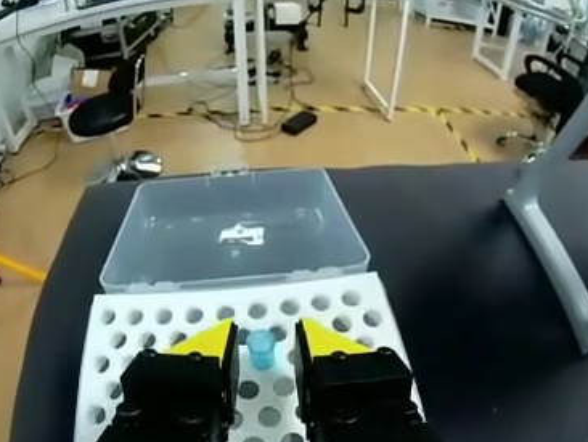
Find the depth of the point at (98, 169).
Around 1.462 m.
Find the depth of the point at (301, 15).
Around 2.565 m.
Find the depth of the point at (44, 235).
Around 1.190 m.
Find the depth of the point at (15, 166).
Around 1.497 m.
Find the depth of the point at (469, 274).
Around 0.229 m.
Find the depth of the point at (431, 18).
Around 3.559 m.
